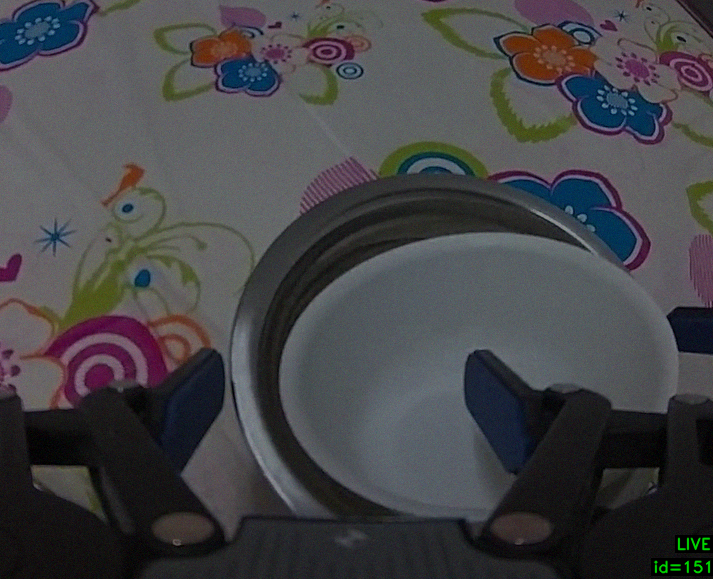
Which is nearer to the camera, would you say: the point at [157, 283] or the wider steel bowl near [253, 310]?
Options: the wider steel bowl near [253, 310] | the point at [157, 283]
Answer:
the wider steel bowl near [253, 310]
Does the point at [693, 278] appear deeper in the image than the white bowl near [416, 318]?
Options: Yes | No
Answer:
Yes
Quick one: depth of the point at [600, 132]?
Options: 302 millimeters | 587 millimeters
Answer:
302 millimeters
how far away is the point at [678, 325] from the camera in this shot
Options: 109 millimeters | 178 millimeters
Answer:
178 millimeters
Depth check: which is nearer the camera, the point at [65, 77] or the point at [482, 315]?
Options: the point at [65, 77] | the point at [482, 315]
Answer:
the point at [482, 315]
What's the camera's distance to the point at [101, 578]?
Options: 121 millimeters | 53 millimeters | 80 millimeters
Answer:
53 millimeters
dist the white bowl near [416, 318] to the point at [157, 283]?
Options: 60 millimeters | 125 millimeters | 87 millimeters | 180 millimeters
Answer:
125 millimeters
